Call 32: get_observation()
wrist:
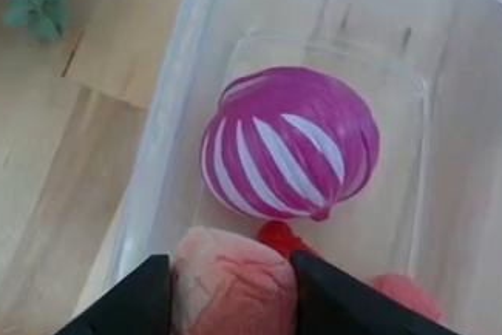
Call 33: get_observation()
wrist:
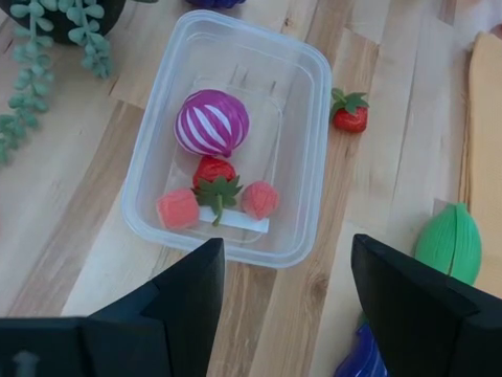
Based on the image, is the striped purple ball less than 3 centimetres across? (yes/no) No.
